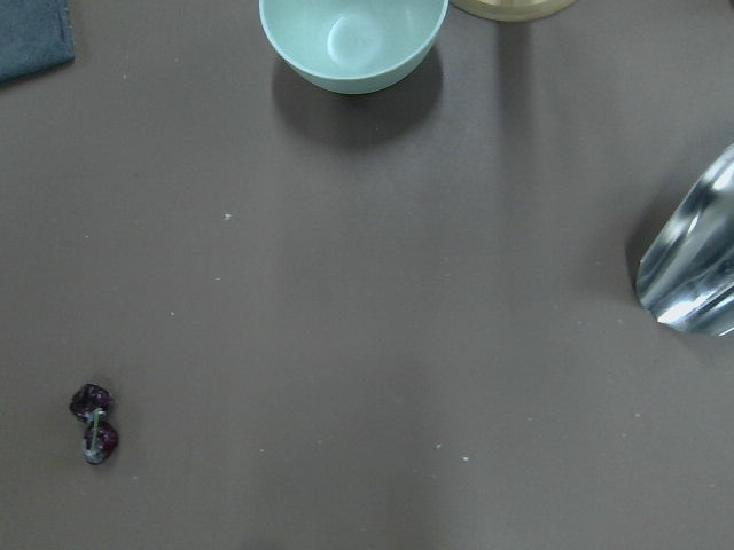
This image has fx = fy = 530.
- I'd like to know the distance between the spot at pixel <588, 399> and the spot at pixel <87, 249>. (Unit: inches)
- About 15.3 in
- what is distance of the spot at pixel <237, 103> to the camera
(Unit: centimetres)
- About 43.0 cm
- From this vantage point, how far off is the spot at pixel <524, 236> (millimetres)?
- About 385 mm
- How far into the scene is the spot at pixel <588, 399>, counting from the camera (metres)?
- About 0.359 m
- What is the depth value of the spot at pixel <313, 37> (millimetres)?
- About 421 mm
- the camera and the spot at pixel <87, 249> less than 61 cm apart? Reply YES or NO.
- YES
